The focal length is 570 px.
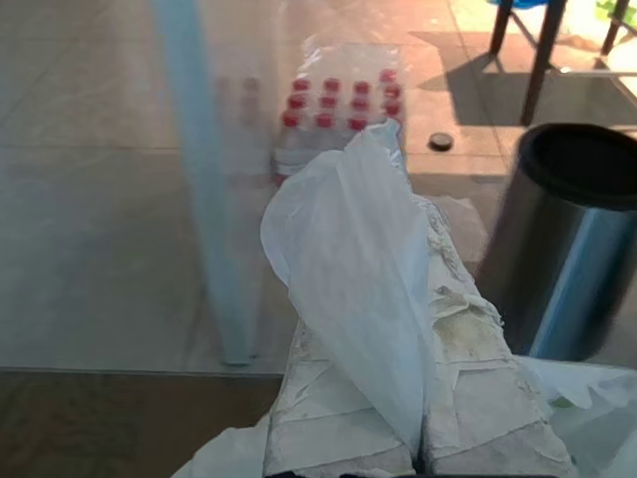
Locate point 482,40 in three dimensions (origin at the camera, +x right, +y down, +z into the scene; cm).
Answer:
(52.6, -63.8, 181.6)

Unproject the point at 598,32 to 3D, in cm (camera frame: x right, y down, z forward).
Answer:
(90.0, -66.3, 179.7)

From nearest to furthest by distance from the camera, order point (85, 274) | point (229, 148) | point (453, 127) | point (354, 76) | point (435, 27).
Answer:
point (229, 148) → point (85, 274) → point (354, 76) → point (453, 127) → point (435, 27)

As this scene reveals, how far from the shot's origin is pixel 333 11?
6.539 feet

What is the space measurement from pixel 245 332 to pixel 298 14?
1.464 metres

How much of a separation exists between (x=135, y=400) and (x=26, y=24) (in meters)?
1.590

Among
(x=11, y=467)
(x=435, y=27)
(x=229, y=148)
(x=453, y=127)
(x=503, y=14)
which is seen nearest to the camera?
(x=229, y=148)

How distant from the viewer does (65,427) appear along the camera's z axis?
81.3 cm

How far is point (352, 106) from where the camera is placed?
1.087 m

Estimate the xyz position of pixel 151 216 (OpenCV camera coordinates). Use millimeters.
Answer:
(-339, -46, 1158)

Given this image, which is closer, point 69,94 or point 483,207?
point 483,207

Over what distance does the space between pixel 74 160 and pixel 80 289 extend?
16.95 inches

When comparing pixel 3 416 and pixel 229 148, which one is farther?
pixel 3 416

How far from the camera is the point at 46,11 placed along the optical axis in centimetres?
199.0

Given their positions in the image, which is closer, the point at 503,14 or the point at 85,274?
the point at 85,274

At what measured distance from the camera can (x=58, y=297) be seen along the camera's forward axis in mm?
993

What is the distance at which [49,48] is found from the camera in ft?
5.782

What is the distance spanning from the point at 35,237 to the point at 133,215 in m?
0.186

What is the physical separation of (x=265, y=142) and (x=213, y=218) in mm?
367

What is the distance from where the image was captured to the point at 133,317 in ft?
3.155

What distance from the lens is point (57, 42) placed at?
1797 mm

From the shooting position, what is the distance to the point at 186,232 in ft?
3.679

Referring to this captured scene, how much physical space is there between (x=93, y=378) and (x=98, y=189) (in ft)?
1.612
